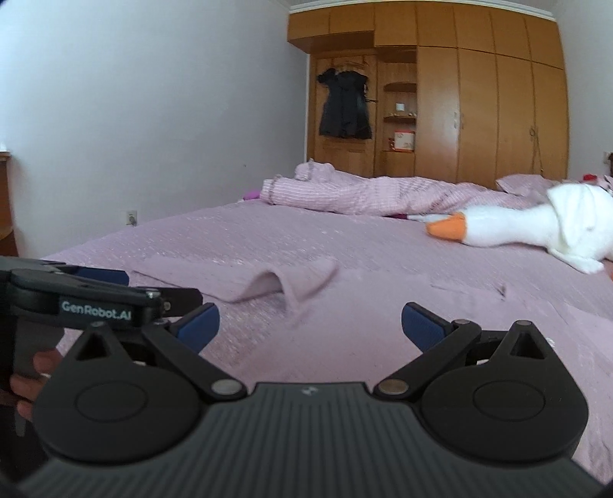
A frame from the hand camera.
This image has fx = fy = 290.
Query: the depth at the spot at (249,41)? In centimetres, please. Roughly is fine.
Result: Approx. 239 centimetres.
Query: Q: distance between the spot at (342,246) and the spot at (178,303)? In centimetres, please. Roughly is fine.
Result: Approx. 55 centimetres.
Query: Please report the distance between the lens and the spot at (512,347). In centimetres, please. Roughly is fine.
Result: Approx. 6 centimetres.
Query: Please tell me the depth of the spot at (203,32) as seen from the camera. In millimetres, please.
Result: Approx. 1862 millimetres.
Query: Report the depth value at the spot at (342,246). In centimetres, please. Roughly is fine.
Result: Approx. 69 centimetres.
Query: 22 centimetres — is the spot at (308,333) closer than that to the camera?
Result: No.
